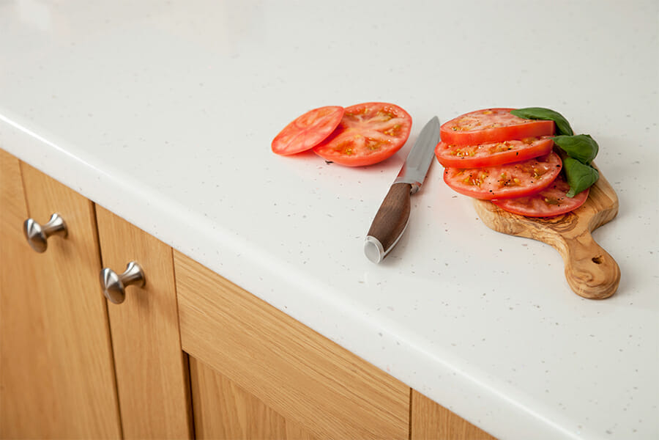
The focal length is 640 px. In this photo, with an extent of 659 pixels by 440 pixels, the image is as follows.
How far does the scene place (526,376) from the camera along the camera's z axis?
403 millimetres

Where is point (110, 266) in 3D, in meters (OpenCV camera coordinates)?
(-0.23, 0.05, 0.68)

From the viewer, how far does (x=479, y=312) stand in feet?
1.47

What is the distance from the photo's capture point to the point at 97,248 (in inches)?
26.9

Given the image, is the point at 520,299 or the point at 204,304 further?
the point at 204,304

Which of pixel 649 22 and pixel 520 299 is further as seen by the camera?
pixel 649 22

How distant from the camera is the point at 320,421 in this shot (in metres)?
0.54

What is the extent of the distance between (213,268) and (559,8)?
0.67 metres

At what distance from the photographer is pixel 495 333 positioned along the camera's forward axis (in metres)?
0.43

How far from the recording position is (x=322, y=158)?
61 centimetres

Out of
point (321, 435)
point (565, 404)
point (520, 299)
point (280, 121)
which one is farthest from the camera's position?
point (280, 121)

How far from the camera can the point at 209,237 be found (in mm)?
522

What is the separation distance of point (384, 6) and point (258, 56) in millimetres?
253

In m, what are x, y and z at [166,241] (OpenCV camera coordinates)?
(-0.14, 0.02, 0.56)

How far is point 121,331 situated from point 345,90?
368 millimetres

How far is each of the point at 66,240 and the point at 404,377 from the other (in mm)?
451

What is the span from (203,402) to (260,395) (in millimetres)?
107

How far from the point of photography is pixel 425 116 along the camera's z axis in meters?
0.67

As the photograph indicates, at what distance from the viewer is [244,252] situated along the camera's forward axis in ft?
1.65

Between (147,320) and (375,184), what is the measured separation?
28 centimetres

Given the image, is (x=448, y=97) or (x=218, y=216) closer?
(x=218, y=216)

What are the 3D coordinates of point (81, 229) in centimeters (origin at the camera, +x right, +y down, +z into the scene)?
(-27, 1, 68)

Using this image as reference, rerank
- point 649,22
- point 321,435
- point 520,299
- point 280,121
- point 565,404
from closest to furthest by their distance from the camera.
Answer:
point 565,404, point 520,299, point 321,435, point 280,121, point 649,22
